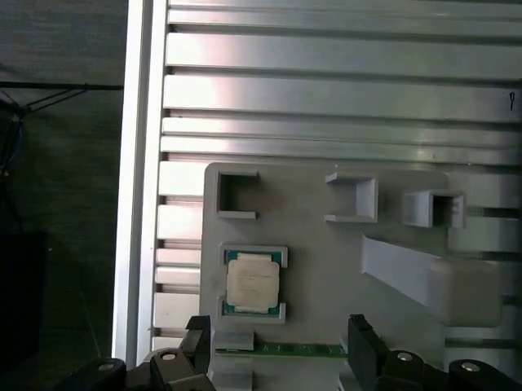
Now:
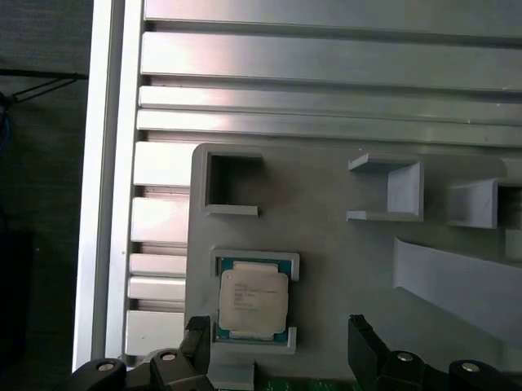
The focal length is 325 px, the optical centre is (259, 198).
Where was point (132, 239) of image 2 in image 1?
[158, 237]
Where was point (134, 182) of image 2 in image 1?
[159, 193]
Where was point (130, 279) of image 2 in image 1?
[157, 269]
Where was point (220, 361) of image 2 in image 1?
[228, 330]
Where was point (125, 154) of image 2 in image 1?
[151, 171]
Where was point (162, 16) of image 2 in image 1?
[180, 63]
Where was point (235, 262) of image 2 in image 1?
[238, 254]
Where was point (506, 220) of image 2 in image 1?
[444, 220]
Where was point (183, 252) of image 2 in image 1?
[198, 247]
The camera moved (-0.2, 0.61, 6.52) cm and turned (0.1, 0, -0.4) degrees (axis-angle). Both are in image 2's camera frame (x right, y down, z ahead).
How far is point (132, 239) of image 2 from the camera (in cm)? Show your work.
In image 1: (158, 237)
Lens distortion: small
With the camera's turn undone = (158, 237) rotated by (-0.1, 0, 0.4) degrees = (158, 237)
Parallax in x = 158 - 132 = 26 px
Pixels from centre = 158 - 259 = -101 px
Depth = (focal length * move right - pixels from centre * move ahead) / parallax = (325 * (-0.2) - (-101) * 6.52) / 26 = (-65 - (-658.52)) / 26 = 593.52 / 26 = 22.8 cm
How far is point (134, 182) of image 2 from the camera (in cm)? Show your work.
In image 1: (159, 193)
Lens distortion: small
With the camera's turn undone = (159, 193) rotated by (-0.1, 0, 0.4) degrees = (159, 193)
Parallax in x = 159 - 134 = 25 px
Pixels from centre = 159 - 259 = -100 px
Depth = (focal length * move right - pixels from centre * move ahead) / parallax = (325 * (-0.2) - (-100) * 6.52) / 25 = (-65 - (-652)) / 25 = 587 / 25 = 23.5 cm
